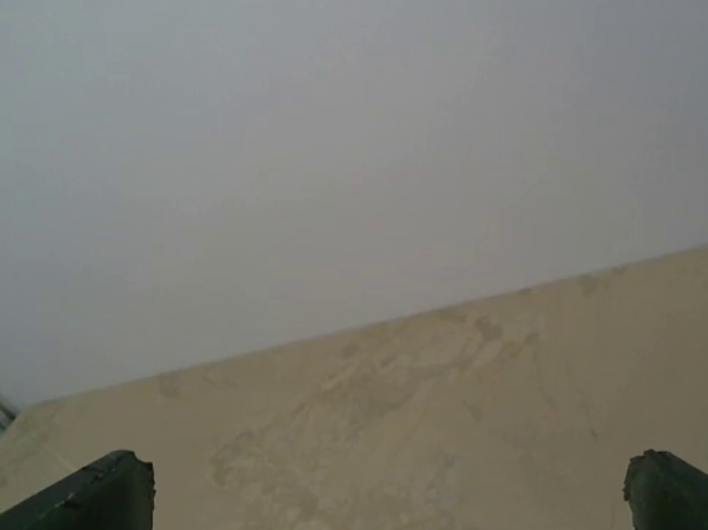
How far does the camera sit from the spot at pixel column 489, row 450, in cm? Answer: 50.4 cm
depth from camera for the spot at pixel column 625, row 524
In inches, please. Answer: 15.8 in
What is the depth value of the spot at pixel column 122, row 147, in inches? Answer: 24.9 in
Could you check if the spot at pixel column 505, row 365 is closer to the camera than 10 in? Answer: no
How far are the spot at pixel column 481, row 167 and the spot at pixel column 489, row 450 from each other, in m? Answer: 0.282 m
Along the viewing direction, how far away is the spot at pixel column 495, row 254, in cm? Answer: 64.9 cm
